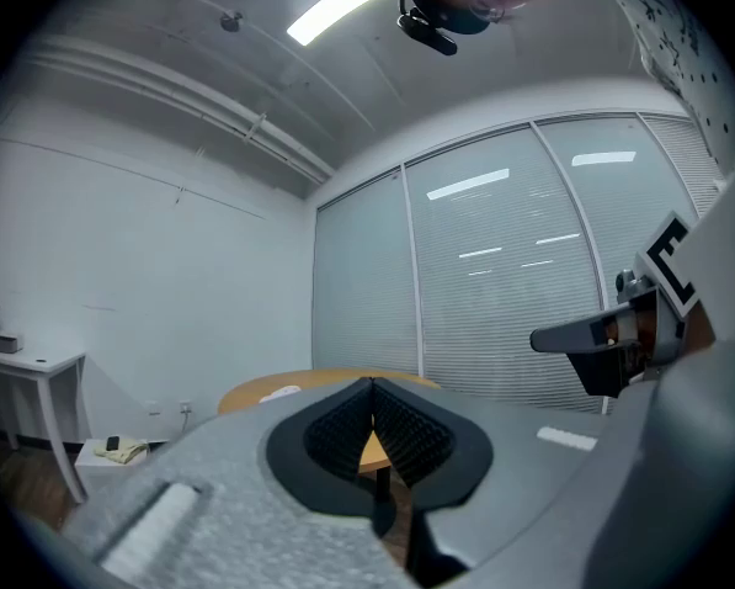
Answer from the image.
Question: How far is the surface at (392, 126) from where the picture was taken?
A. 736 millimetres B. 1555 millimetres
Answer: B

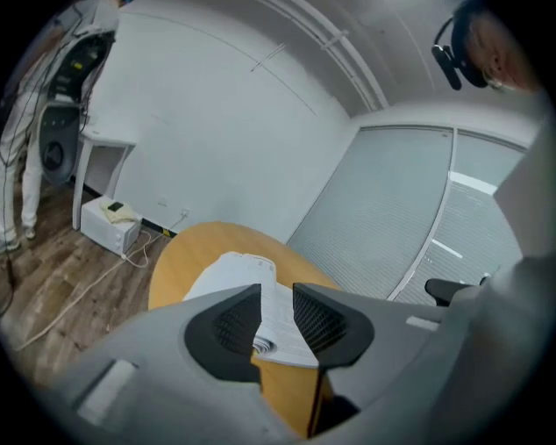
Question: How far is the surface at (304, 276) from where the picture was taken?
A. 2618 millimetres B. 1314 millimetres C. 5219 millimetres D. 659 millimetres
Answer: D

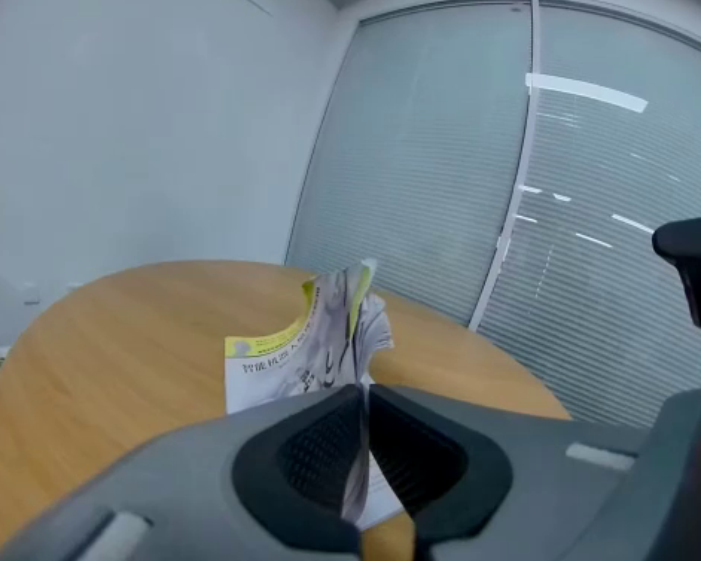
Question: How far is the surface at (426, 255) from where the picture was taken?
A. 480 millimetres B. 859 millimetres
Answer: B

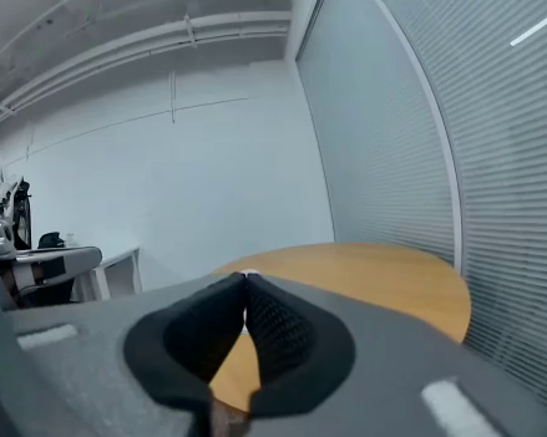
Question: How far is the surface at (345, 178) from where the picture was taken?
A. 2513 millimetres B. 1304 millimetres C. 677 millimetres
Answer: B

